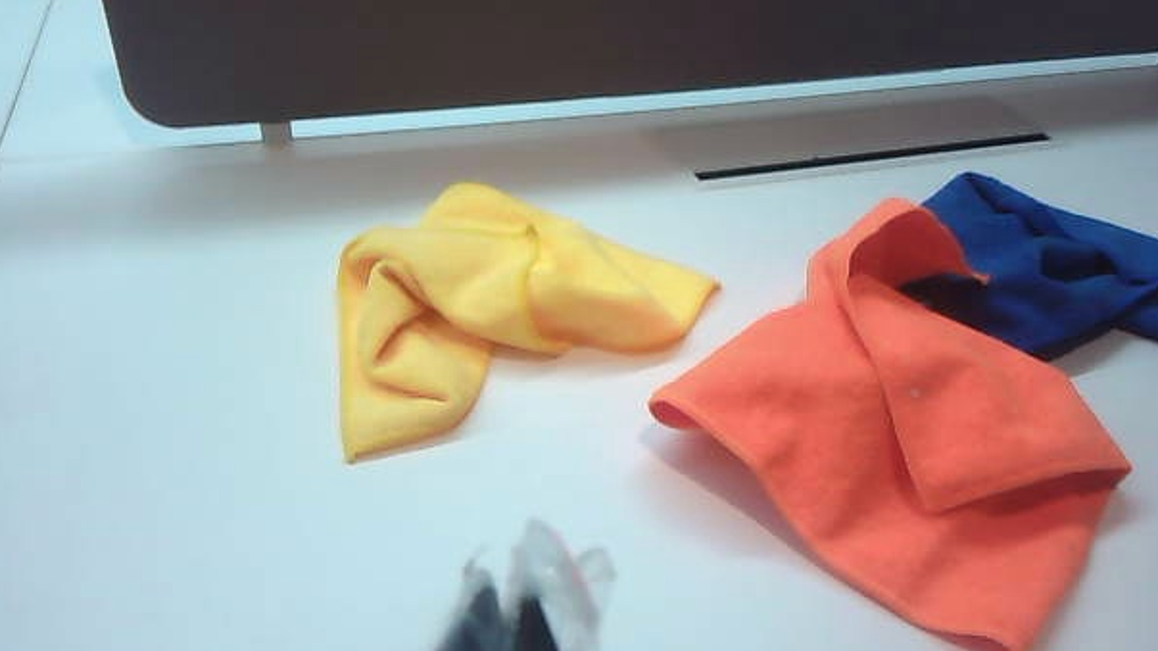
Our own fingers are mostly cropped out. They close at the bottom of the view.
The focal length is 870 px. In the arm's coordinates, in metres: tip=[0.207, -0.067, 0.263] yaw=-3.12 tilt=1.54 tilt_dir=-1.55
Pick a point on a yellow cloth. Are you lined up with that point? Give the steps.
Yellow cloth: pixel (492, 269)
Going straight down, the gripper lands: below the image
Gap right in the image ~ -0.045 m
Gap up in the image ~ 0.387 m
Image right, in the arm's axes = (cos(yaw), sin(yaw)) = (cos(-3.12), sin(-3.12)) = (-1.000, -0.022)
Image up, in the arm's axes = (-sin(yaw), cos(yaw)) = (0.022, -1.000)
Move = gap right * image right + gap up * image up = -0.045 * (-1.000, -0.022) + 0.387 * (0.022, -1.000) = (0.054, -0.386) m
Target = tip + move = (0.207, -0.067) + (0.054, -0.386) = (0.261, -0.453) m
Length of the move = sqrt(0.054**2 + (-0.386)**2) = 0.390 m
Lined up (within 0.02 m)? 0.390 >= 0.02, so no
